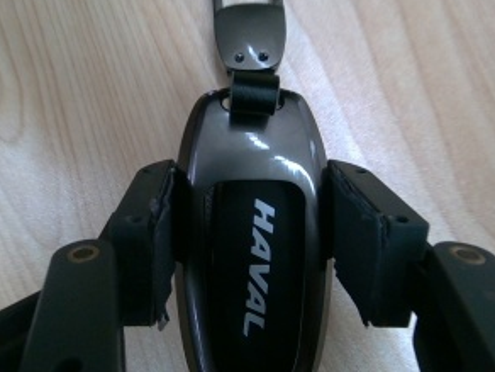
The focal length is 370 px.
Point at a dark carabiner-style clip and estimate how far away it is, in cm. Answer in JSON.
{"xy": [248, 26], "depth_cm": 10.6}
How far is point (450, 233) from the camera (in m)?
0.109
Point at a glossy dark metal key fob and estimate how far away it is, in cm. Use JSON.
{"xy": [251, 274], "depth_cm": 8.5}
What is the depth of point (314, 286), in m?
0.084
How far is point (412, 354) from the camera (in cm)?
10.8
